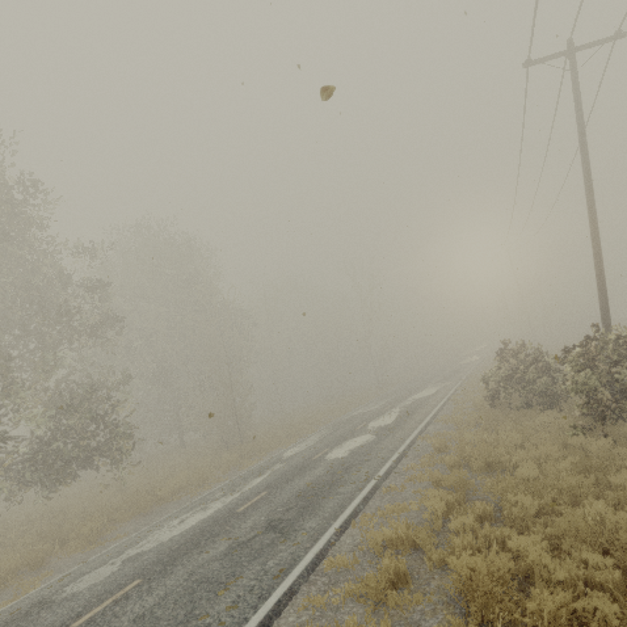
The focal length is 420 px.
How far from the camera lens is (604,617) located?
494 centimetres

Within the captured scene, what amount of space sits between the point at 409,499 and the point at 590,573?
16.5 ft

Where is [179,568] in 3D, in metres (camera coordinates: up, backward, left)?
(-5.44, -8.75, 2.85)

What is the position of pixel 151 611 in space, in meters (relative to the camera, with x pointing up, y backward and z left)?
(-5.21, -7.15, 2.81)

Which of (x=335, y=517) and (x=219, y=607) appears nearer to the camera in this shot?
(x=219, y=607)

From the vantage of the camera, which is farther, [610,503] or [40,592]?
[40,592]

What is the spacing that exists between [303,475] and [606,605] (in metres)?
10.4

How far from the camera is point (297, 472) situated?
48.3ft

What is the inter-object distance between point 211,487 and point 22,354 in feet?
32.2

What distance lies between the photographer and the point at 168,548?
10183 millimetres

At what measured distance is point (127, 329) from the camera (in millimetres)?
30450

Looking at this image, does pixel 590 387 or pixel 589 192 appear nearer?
pixel 590 387

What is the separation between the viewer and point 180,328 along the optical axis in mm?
31340

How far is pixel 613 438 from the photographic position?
10125 millimetres

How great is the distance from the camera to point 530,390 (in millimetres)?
15037

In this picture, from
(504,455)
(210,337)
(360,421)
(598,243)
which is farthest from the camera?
(210,337)

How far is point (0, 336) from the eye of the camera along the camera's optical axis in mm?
16568

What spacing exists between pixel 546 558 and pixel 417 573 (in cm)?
213

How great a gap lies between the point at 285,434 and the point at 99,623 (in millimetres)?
19005

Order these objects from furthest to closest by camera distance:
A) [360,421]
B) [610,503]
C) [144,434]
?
[144,434] > [360,421] > [610,503]

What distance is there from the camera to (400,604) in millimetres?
5728
